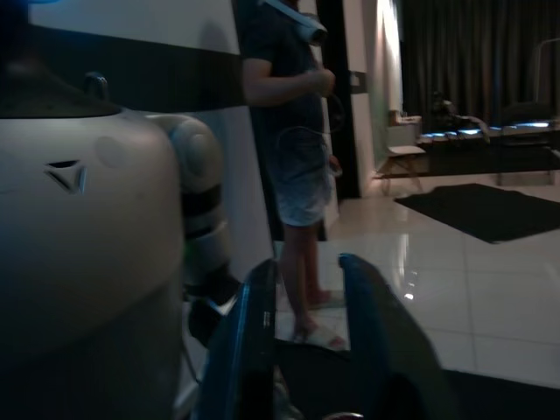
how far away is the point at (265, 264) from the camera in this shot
4.2 inches
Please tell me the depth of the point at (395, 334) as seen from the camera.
2.9 inches
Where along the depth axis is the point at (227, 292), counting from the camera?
16.5 inches
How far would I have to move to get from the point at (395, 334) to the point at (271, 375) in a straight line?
1.1 inches
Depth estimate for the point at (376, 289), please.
3.4 inches
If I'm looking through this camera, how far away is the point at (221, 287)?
16.4 inches
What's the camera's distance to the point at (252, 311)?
3.2 inches
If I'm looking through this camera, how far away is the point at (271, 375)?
2.8 inches
